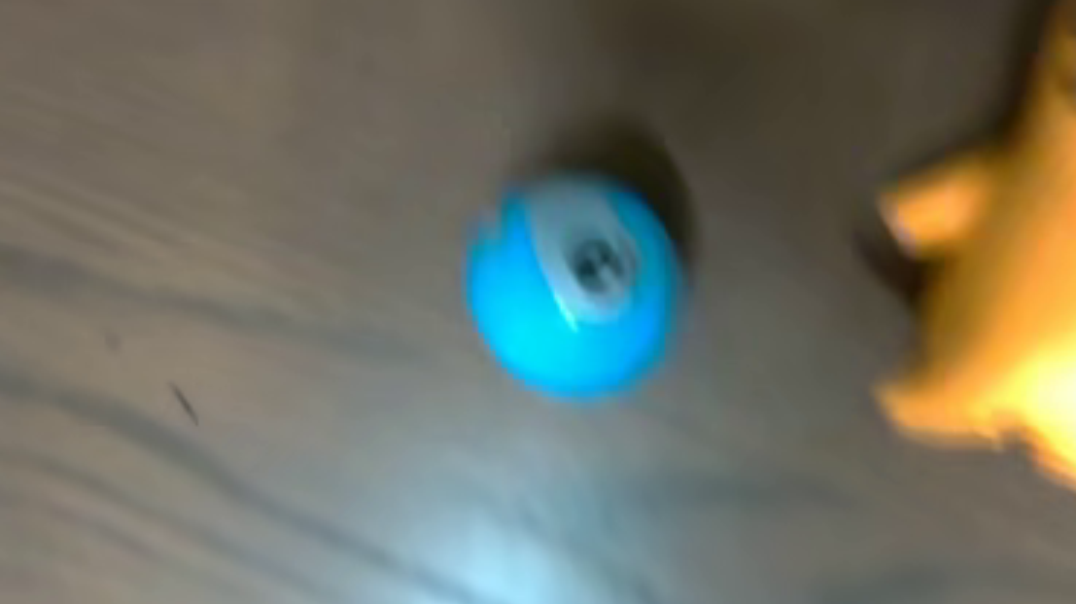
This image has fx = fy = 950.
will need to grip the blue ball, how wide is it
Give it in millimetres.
The blue ball is roughly 56mm across.

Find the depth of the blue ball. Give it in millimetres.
The camera is separated from the blue ball by 237mm.

